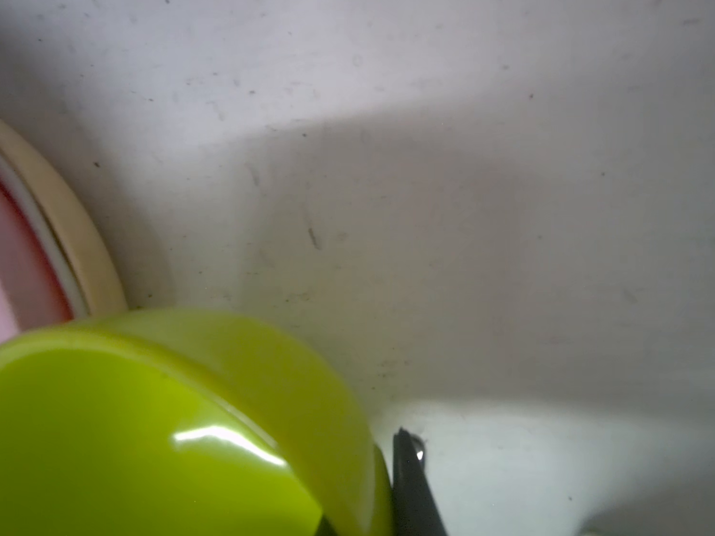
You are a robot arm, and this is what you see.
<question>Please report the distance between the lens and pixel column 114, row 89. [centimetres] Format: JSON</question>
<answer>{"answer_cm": 13.1}</answer>
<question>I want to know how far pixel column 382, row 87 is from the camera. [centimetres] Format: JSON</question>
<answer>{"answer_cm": 10.3}</answer>
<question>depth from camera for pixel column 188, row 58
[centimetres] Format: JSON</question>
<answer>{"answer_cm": 12.1}</answer>
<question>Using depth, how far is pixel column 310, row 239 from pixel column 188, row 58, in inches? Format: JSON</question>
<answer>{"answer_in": 3.0}</answer>
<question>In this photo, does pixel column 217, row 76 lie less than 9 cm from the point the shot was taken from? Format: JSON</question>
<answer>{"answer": false}</answer>
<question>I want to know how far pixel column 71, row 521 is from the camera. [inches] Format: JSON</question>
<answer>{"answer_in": 3.8}</answer>
